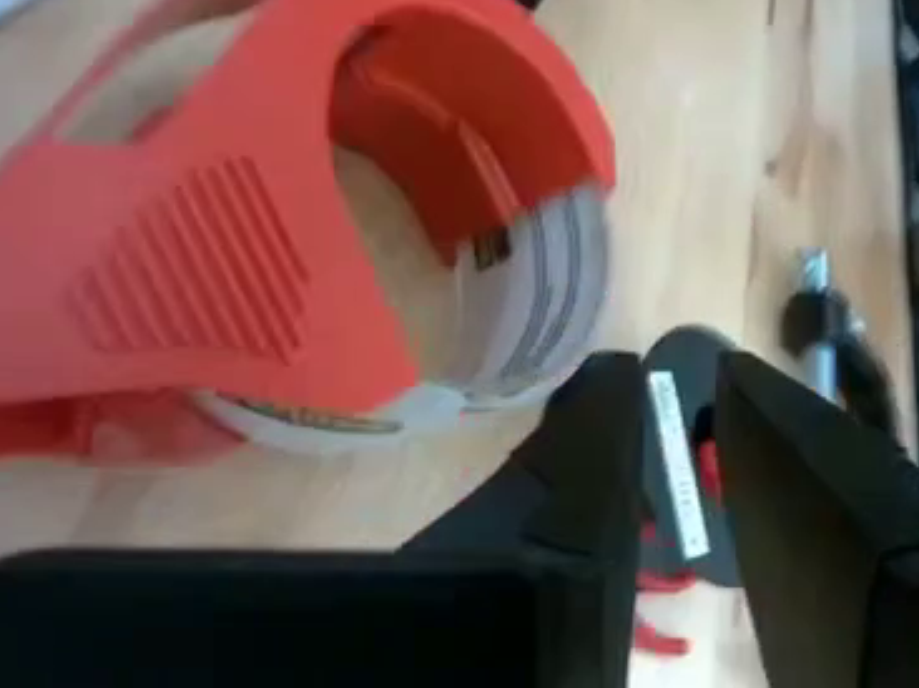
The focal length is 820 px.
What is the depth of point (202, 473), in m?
0.155
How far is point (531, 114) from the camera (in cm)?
18.8
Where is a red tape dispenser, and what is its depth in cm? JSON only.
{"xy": [136, 307], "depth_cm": 10.6}
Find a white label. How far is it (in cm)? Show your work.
Location: (661, 385)
Opposite edges: (660, 373), (697, 555)
Apparent span = √((697 − 660)² + (555 − 373)²) = 186 px
Actual span ≈ 4.5 cm
Depth = focal length × actual span ÷ apparent span = 820 × 4.5 ÷ 186 = 19.8 cm
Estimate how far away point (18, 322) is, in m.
0.096
